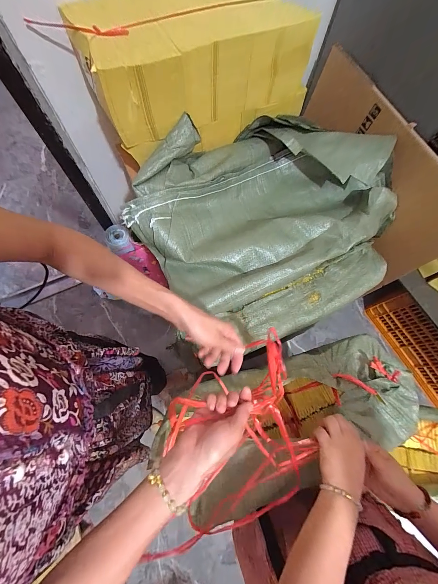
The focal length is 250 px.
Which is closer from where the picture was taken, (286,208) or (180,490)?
(180,490)

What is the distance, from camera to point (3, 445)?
0.188m

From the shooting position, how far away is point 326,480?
38.0cm

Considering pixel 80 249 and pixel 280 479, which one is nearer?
pixel 80 249

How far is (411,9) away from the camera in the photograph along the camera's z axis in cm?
64.6

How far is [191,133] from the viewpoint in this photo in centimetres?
56.6

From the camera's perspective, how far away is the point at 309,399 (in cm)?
56.3

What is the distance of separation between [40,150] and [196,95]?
1.726 m

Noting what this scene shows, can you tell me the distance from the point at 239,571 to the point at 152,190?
1465mm

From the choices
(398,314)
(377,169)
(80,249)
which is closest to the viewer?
(80,249)

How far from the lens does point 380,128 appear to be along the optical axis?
72.3cm

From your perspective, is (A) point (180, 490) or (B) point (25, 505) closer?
(B) point (25, 505)

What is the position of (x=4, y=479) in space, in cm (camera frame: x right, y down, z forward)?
(-16.6, 14.6, 19.3)

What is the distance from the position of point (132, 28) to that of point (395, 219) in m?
0.841

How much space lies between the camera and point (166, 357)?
4.470 feet

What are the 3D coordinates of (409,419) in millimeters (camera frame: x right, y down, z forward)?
(415, 277, 543)

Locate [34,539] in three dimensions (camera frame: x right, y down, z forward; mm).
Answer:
(-161, 216, 218)

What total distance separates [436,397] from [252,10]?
1.662m

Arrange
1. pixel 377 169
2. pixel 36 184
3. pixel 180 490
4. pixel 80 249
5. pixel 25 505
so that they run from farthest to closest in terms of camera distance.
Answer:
pixel 36 184 → pixel 377 169 → pixel 80 249 → pixel 180 490 → pixel 25 505

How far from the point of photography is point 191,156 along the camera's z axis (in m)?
0.655

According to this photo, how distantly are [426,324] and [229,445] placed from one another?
4.084ft

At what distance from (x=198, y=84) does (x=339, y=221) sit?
422mm

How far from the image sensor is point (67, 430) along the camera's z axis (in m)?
0.259
